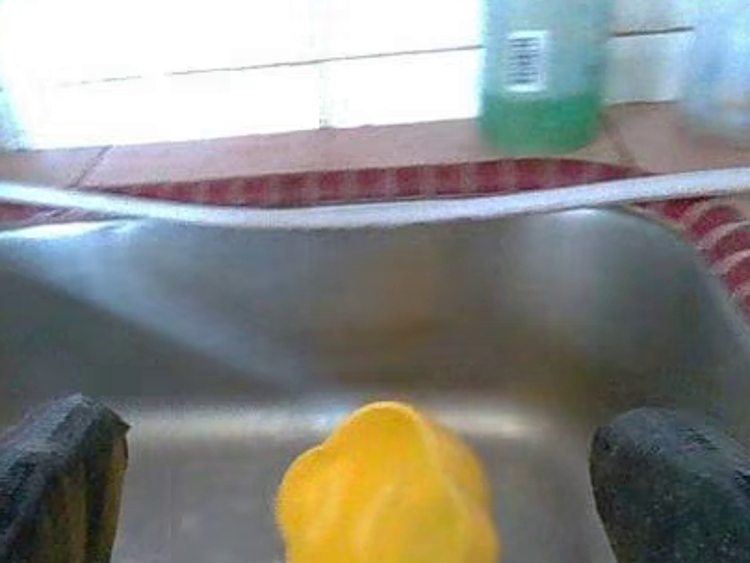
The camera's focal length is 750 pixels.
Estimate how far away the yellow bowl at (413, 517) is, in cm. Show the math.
True size ≈ 9.9 cm
Edges: (284, 542), (490, 503)
Size in pixels = √((490 - 284)² + (542 - 503)²) = 210 px
Depth = focal length × true size / size in pixels = 750 × 9.9 / 210 = 35.4 cm
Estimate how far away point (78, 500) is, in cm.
8.4
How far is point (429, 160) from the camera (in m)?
0.39
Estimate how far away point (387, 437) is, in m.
0.33
